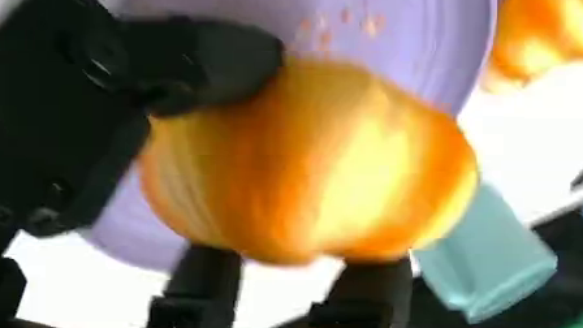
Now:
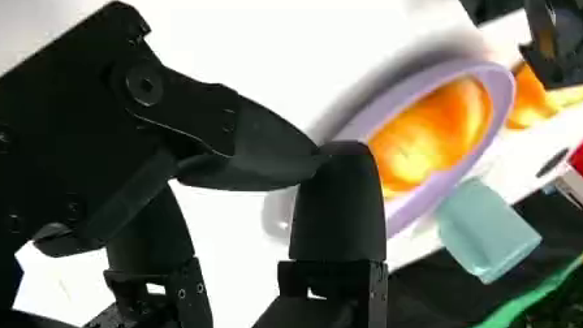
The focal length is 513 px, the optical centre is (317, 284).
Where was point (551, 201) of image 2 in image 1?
out of view
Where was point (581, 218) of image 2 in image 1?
out of view
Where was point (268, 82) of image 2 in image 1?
out of view
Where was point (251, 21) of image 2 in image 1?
out of view
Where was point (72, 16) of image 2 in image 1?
out of view
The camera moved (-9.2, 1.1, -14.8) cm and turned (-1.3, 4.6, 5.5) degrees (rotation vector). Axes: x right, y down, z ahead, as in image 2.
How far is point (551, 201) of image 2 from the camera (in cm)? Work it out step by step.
In image 1: out of view, so can't triangulate
Depth by eye ≈ 110.1 cm
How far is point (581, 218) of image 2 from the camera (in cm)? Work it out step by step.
In image 1: out of view, so can't triangulate
Depth by eye ≈ 110.1 cm
